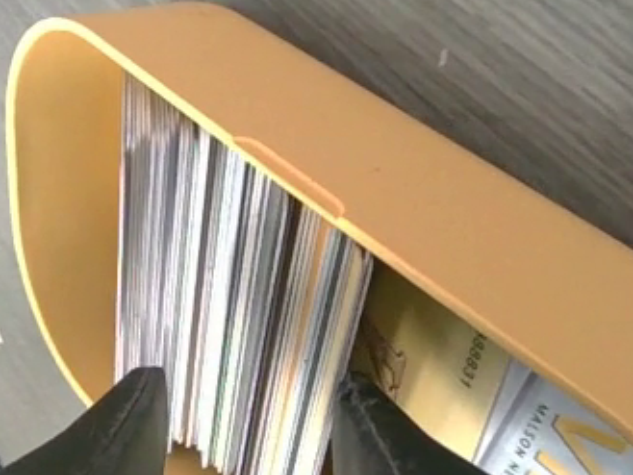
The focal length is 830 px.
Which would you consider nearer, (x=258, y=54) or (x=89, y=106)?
(x=258, y=54)

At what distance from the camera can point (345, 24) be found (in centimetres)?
16.9

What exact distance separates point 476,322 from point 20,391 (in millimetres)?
330

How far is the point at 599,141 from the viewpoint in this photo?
5.36 inches

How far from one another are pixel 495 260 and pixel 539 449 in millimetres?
51

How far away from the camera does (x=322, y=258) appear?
0.153m

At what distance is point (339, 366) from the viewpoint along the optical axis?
0.155 m

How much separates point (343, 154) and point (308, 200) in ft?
0.049

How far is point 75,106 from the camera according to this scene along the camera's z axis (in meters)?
0.197

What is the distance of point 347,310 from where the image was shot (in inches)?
5.93

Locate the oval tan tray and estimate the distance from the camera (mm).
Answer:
(533, 277), 117 mm

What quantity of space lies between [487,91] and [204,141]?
0.178ft

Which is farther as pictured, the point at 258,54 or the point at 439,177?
the point at 258,54

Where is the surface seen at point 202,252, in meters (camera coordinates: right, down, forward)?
(-0.024, 0.003, 0.171)

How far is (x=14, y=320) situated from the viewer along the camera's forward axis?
36.4 centimetres

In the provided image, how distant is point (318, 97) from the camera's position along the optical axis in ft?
0.497

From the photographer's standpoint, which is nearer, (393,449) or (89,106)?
(393,449)

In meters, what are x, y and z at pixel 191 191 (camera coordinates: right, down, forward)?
(-0.026, -0.009, 0.170)
